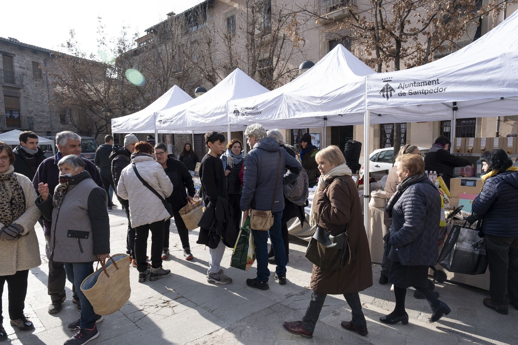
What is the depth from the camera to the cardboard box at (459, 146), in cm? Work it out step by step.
Edges: (459, 137), (459, 152)
Real size across the line of sight ≈ 26.2 cm
Apparent size = 152 - 137 = 15 px
Focal length ≈ 340 px
Depth = focal length * real size / apparent size = 340 * 26.2 / 15 = 593.9 cm
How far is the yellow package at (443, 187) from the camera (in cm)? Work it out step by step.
Edges: (437, 176), (449, 197)
Real size across the line of sight ≈ 29.0 cm
Apparent size = sqrt((449 - 437)^2 + (197 - 176)^2) = 24 px
Depth = focal length * real size / apparent size = 340 * 29.0 / 24 = 410.8 cm
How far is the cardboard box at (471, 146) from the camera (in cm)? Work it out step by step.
Edges: (472, 137), (472, 153)
Real size across the line of sight ≈ 26.4 cm
Apparent size = 153 - 137 = 16 px
Depth = focal length * real size / apparent size = 340 * 26.4 / 16 = 561.0 cm
